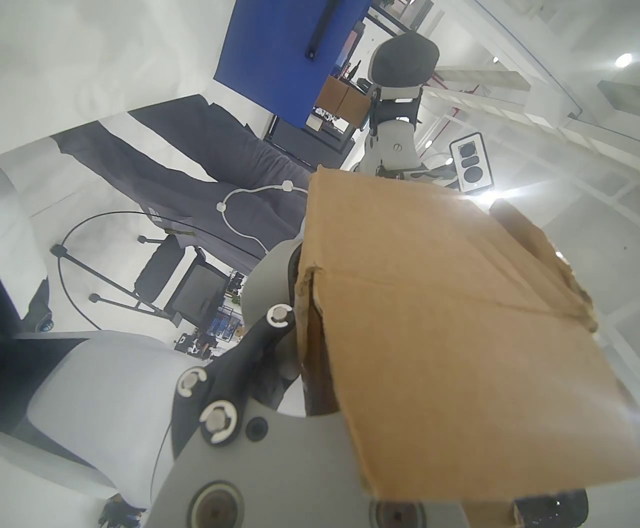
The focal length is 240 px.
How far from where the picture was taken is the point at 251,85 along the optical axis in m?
0.540

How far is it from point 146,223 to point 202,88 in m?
1.720

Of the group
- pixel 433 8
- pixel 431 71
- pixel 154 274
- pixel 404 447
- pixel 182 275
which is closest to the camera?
pixel 404 447

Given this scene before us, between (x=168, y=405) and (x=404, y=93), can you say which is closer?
(x=404, y=93)

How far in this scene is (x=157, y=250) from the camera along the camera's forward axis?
52.45 inches

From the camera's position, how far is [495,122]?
5433mm

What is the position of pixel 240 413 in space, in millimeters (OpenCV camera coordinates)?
(-18, 39, 60)

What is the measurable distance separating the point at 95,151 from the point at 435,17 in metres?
7.098

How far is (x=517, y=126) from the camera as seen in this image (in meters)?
4.961

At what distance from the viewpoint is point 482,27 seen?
353.2 centimetres

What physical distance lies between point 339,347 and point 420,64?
255 mm

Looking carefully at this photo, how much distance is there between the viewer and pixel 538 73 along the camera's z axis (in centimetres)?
369.4

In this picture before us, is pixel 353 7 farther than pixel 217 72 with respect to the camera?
No

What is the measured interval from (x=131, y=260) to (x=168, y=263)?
59.3cm

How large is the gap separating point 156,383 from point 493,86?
25.826 ft

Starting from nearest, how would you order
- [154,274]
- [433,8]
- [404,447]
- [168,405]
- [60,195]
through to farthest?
[404,447], [168,405], [60,195], [154,274], [433,8]

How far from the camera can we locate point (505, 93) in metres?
4.934

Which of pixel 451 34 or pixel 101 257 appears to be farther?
pixel 451 34

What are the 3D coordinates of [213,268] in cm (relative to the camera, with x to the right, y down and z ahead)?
(-75.3, 3.2, 183.9)

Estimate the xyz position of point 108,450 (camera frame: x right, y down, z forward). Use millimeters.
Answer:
(-249, 229, 269)

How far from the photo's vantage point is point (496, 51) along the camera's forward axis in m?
3.782

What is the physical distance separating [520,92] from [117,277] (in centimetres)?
747.2

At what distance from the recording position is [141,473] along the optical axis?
0.277 meters
